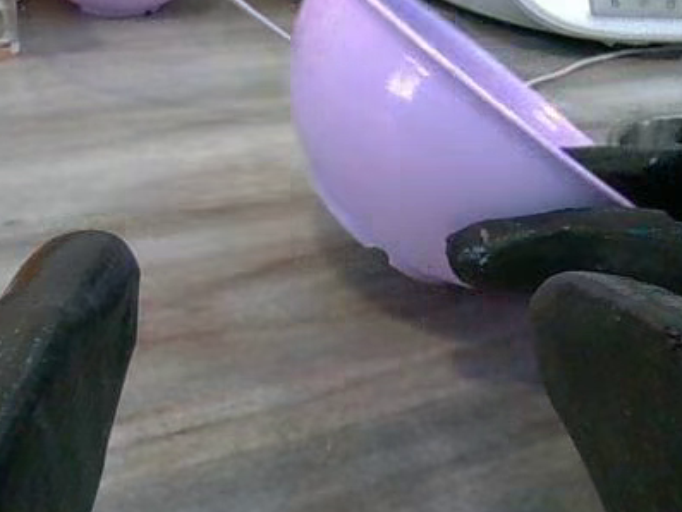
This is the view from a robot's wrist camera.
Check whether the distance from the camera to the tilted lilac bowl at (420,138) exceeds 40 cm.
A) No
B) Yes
A
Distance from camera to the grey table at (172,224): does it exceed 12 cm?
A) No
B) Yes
B
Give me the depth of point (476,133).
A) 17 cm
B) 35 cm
A
